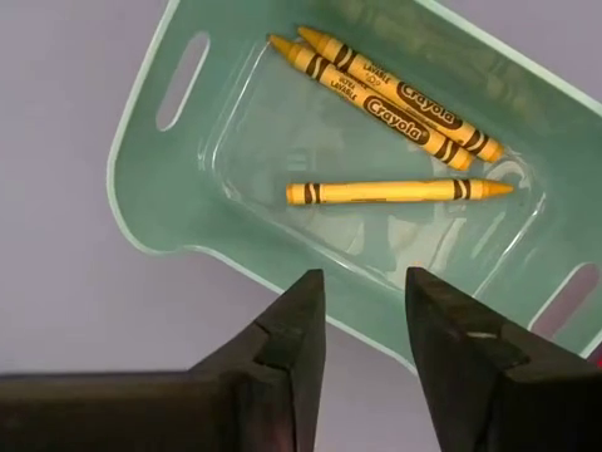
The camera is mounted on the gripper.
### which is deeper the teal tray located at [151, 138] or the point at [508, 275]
point at [508, 275]

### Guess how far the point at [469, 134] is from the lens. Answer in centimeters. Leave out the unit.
15.6

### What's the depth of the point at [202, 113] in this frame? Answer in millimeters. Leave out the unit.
159

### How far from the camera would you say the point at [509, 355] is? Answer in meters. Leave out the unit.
0.061

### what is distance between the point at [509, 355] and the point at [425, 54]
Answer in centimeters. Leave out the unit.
11.1

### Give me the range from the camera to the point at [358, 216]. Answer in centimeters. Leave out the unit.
17.8

